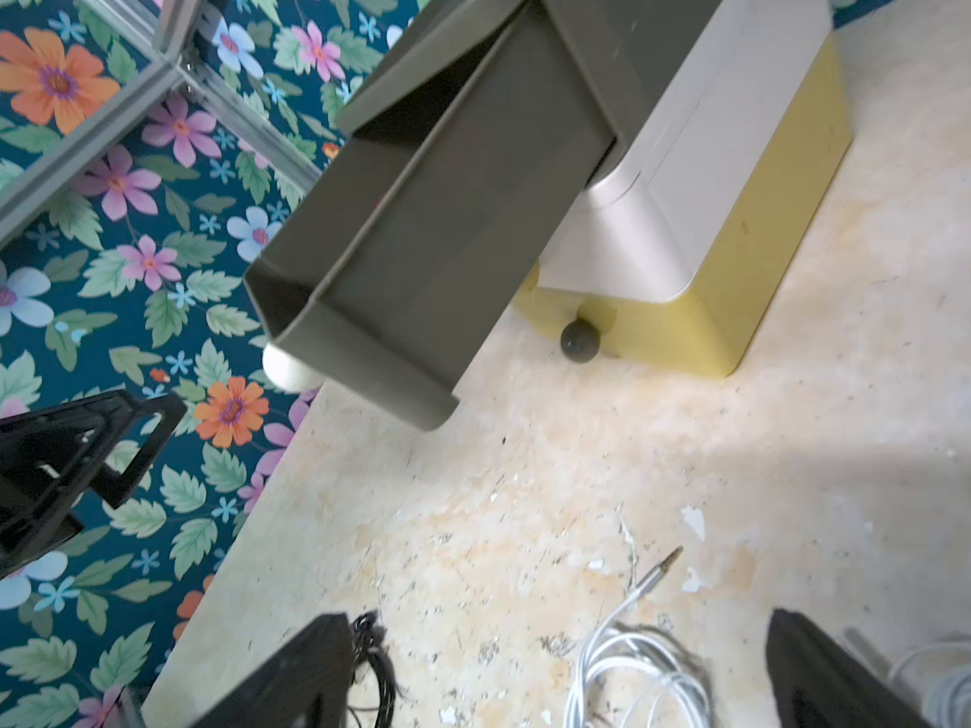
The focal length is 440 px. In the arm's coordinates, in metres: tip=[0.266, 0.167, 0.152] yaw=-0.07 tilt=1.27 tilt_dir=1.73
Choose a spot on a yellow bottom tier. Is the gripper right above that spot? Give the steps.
Yellow bottom tier: at (691, 333)
Going straight down, the gripper lands at: (761, 724)
Gap right in the image ≈ 0.027 m, after correcting for the viewing angle (in raw pixels, the point is left of the landing spot)
Gap up in the image ≈ 0.156 m
Image right, in the arm's axes = (cos(yaw), sin(yaw)) = (cos(-0.07), sin(-0.07)) = (0.998, -0.070)
Image up, in the arm's axes = (-sin(yaw), cos(yaw)) = (0.070, 0.998)
Move = gap right × image right + gap up × image up = 0.027 × (0.998, -0.070) + 0.156 × (0.070, 0.998) = (0.038, 0.154) m
New position = tip + move = (0.266, 0.167) + (0.038, 0.154) = (0.304, 0.321) m
Length of the move = √(0.038² + 0.154²) = 0.159 m
Lined up (within 0.02 m)? 0.159 ≥ 0.02, so no
